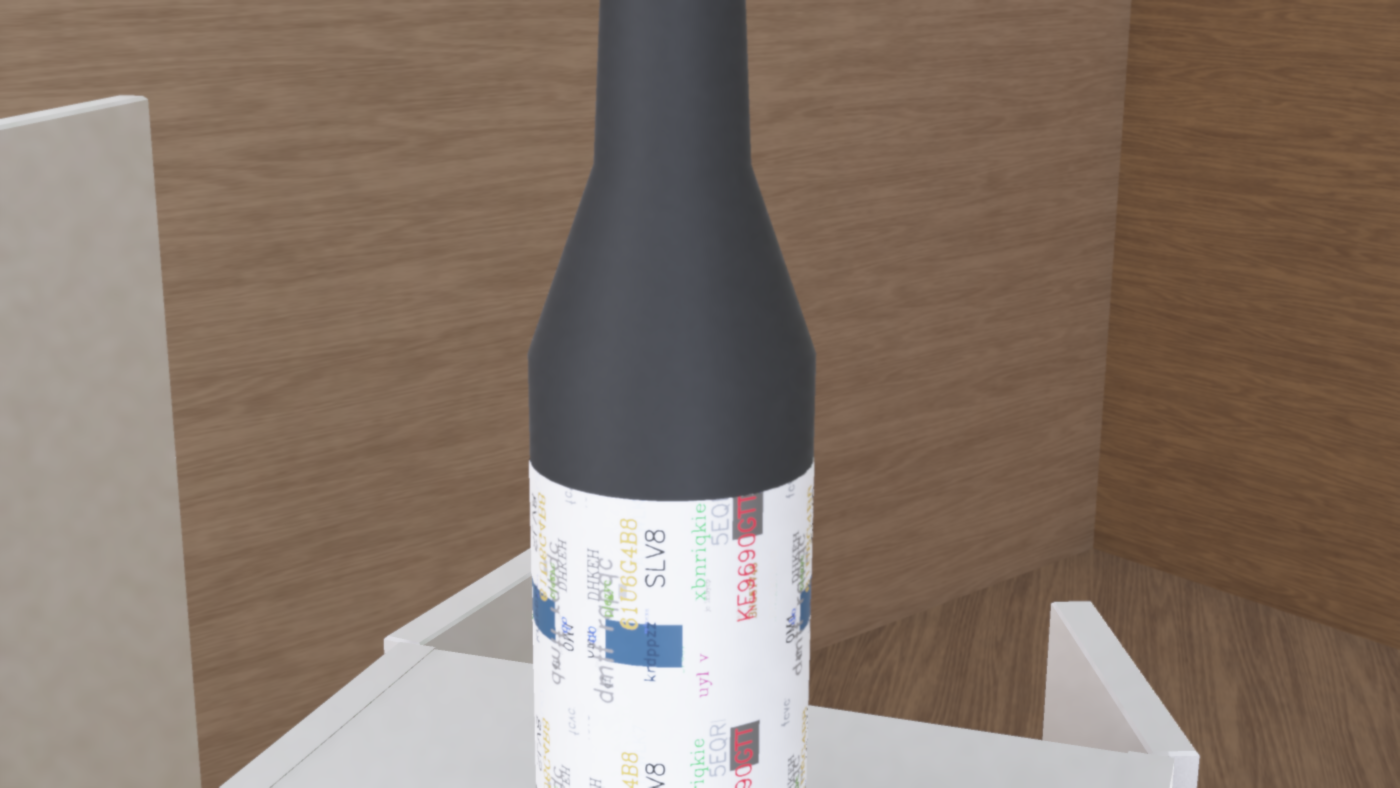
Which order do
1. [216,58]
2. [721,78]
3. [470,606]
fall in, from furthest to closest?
[216,58], [470,606], [721,78]

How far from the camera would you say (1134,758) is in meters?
0.490

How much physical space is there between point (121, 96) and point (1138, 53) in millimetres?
2688

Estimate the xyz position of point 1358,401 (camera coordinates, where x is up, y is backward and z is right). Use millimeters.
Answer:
(-16, -3780, 1406)

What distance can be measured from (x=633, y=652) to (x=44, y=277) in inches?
62.88

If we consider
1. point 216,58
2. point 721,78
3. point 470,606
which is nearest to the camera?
point 721,78

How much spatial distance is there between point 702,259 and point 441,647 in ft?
0.883

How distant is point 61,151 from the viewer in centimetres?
181.8

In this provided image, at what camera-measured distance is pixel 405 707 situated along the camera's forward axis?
519 mm

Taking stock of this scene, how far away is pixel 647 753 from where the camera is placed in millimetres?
361

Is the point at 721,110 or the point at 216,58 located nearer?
the point at 721,110

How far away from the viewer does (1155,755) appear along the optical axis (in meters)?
0.491

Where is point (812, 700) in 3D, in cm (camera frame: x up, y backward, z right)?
(-61.5, -355.0, 22.6)

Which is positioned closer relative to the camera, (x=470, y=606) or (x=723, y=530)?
(x=723, y=530)

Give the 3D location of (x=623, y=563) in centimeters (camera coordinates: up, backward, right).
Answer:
(-3.4, -35.1, -1.5)

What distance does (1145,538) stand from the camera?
426.8 centimetres

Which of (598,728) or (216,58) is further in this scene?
(216,58)

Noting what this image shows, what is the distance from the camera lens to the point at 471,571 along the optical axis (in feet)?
10.274

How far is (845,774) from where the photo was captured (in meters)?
0.481

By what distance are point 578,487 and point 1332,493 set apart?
12.429 feet

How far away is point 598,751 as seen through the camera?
36.5 cm

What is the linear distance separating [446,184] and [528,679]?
8.063ft
